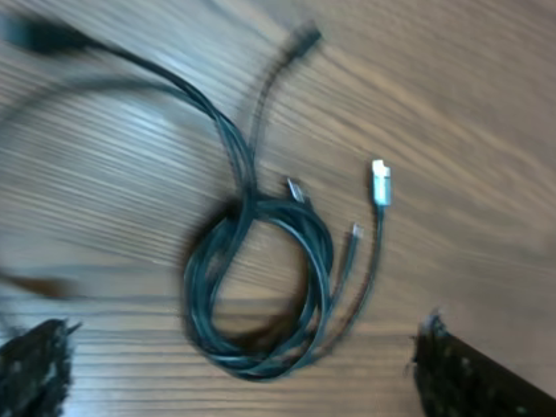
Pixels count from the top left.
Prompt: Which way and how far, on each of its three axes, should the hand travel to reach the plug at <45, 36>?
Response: 0.101 m left / 0.049 m up / 0.156 m forward

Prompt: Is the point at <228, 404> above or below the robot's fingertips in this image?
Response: below

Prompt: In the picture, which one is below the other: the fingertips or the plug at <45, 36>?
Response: the fingertips

